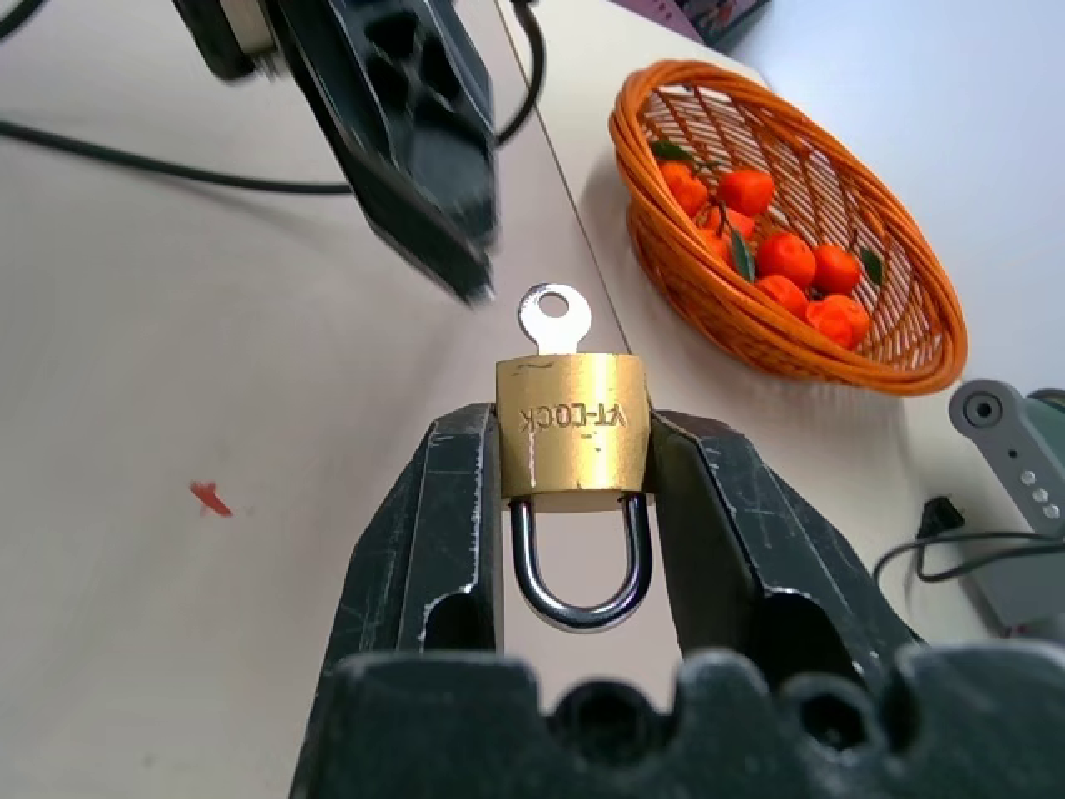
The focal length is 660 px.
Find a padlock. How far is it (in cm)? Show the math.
Pixel: (571, 408)
Opposite edges: (573, 288), (573, 630)
Span in the image = 630 - 288 = 342 px
Real span ≈ 5.4 cm
Depth = focal length × real span / span in the image = 660 × 5.4 / 342 = 10.4 cm
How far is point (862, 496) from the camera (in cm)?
41.2
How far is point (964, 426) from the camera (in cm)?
41.1
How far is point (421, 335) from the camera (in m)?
0.302
